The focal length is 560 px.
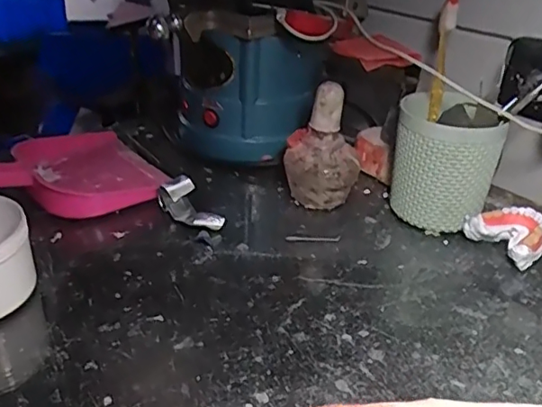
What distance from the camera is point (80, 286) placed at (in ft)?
1.454

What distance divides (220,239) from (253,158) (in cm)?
14.3

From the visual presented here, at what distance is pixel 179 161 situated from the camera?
632mm

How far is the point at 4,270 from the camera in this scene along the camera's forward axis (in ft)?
1.267

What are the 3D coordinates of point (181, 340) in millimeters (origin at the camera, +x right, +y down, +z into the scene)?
(-63, 97, 394)

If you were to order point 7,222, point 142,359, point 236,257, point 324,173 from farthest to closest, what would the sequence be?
point 324,173 → point 236,257 → point 7,222 → point 142,359

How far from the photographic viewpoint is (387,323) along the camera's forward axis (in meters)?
0.417

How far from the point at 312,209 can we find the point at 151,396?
0.858ft

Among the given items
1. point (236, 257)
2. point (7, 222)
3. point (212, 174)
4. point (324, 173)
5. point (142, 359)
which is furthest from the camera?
point (212, 174)

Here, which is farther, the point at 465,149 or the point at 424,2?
the point at 424,2

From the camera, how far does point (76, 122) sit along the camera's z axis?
92.7cm

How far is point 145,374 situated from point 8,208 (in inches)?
7.16

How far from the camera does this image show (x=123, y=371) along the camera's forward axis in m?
0.370

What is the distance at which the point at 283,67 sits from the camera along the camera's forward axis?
57.7 cm

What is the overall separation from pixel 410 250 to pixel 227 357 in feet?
0.681

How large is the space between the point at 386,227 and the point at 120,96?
46.8cm

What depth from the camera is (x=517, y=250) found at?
47.2 cm

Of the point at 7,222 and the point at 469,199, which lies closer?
the point at 7,222

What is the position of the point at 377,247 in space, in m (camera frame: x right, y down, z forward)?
(0.097, 0.040, 0.506)

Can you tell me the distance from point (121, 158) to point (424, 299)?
1.195ft

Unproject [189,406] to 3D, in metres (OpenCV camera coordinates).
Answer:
(-0.050, 0.125, 0.343)

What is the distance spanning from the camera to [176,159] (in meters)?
0.637
